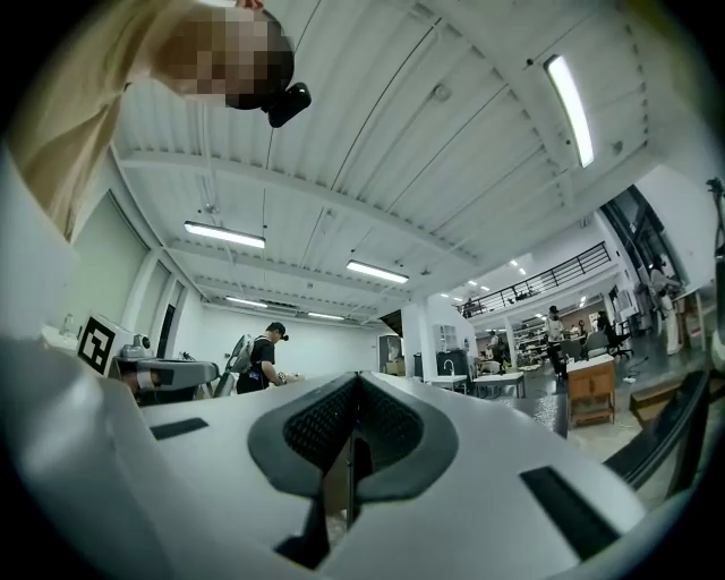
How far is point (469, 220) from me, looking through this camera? 2.17 meters
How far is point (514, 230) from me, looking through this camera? 2.24 meters
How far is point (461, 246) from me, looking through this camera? 2.73 meters
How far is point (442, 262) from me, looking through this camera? 3.22 meters
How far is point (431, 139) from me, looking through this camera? 1.26 meters
